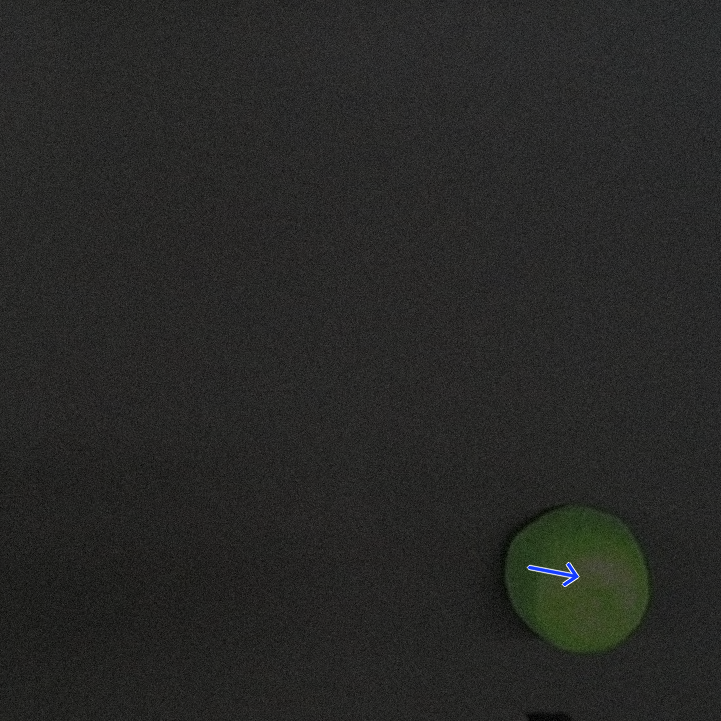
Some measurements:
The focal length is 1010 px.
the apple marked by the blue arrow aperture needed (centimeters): 7.6
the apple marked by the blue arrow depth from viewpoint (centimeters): 51.3
